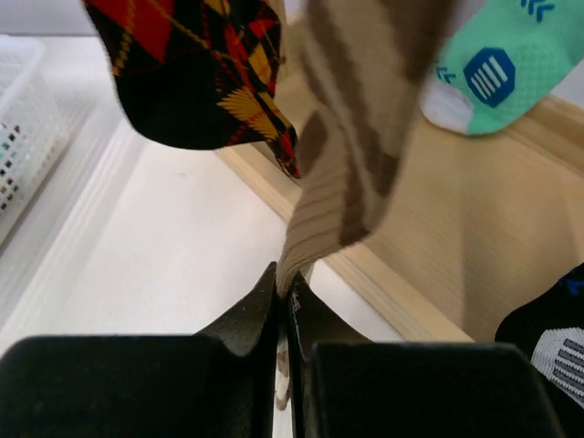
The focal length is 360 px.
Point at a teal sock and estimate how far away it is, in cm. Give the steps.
Position in the image: (517, 47)
Endpoints: (468, 22), (543, 97)
Span in the image = √((543 - 468)² + (97 - 22)²) = 106 px
Real span ≈ 9.1 cm
Distance from the camera = focal length × real span / span in the image = 360 × 9.1 / 106 = 30.9 cm
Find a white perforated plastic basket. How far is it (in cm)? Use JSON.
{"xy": [33, 134], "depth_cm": 35.3}
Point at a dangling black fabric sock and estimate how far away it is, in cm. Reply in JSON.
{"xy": [546, 328], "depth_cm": 20.1}
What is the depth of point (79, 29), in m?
0.57
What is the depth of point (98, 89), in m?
0.47
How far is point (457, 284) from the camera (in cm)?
27.7
